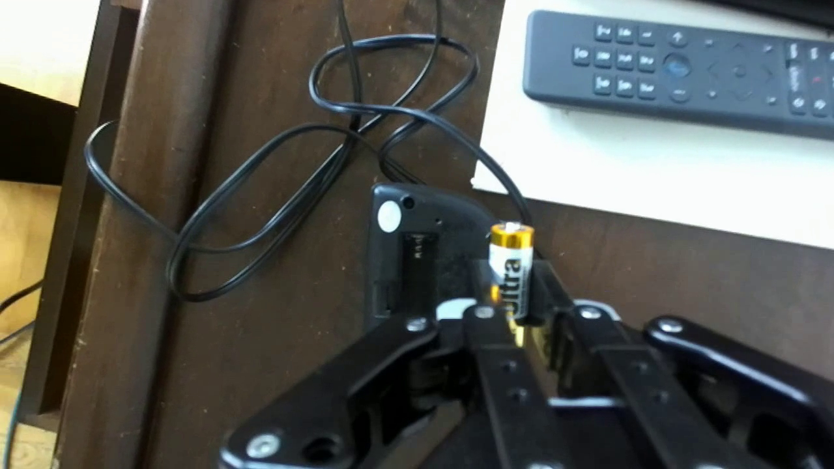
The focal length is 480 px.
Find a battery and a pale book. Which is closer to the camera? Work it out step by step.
Battery: at (511, 264), depth ≈ 15.5 cm
Pale book: at (651, 169), depth ≈ 23.6 cm
Compare the depths: 15.5 < 23.6
Closer: battery
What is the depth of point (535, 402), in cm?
8.6
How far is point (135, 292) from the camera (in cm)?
23.8
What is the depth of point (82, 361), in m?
0.231
